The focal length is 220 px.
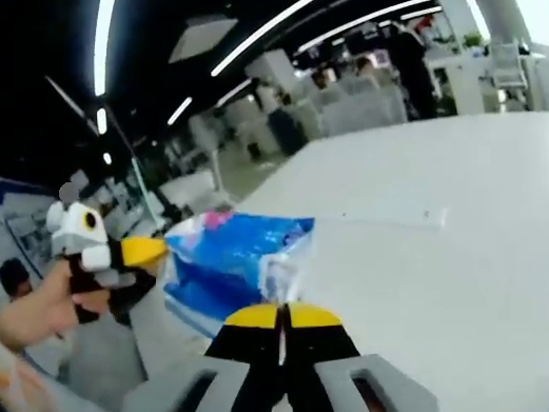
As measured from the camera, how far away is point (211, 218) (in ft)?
0.654

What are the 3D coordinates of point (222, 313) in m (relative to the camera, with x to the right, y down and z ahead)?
(-0.037, 0.076, 0.143)

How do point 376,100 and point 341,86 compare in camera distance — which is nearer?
point 376,100

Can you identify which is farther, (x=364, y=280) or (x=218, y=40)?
(x=218, y=40)

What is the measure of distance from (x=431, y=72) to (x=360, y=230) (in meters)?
2.759

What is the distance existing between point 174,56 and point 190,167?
8.498 ft

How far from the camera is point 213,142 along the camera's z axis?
485.2cm

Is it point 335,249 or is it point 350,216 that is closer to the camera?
point 335,249

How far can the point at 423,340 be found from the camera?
0.201 meters

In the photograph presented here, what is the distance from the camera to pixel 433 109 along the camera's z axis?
1979 mm

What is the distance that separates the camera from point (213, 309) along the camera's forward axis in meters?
0.148

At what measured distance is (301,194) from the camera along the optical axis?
0.726 meters

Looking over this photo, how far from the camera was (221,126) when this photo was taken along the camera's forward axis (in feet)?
15.470

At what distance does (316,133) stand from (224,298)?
368.3cm

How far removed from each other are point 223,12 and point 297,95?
2050 mm

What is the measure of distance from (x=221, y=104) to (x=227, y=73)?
726mm

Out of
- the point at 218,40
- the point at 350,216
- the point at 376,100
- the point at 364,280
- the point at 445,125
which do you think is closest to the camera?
the point at 364,280

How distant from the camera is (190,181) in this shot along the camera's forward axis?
2.166m

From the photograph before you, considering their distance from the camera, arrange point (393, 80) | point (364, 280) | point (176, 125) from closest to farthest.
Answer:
point (364, 280) → point (393, 80) → point (176, 125)

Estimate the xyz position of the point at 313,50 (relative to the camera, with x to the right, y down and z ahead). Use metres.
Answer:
(0.617, -2.496, 2.908)

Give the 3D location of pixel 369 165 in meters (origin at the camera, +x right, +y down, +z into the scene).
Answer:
(0.299, -0.126, 0.654)

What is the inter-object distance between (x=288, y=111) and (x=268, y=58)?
4.209 ft

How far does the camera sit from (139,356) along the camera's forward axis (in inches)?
16.21
